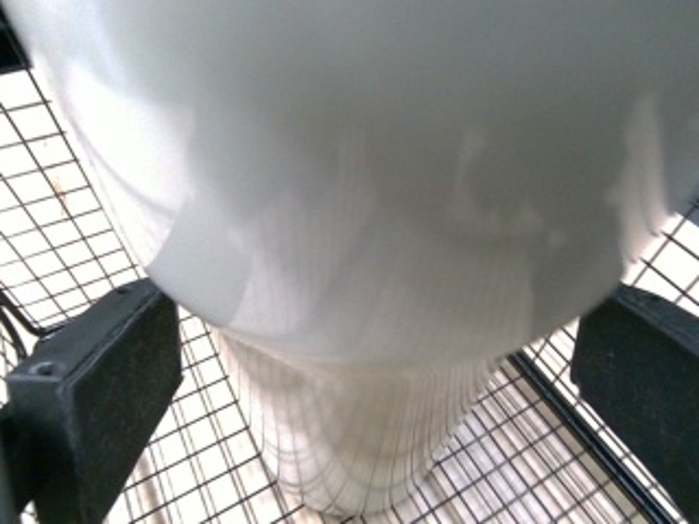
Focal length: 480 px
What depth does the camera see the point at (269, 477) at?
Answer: I'd say 7.6 inches.
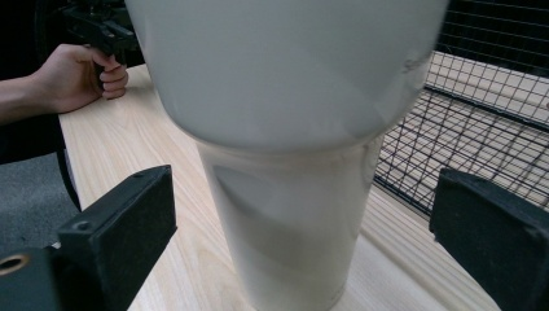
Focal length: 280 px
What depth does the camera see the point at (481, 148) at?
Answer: I'd say 11.5 inches.
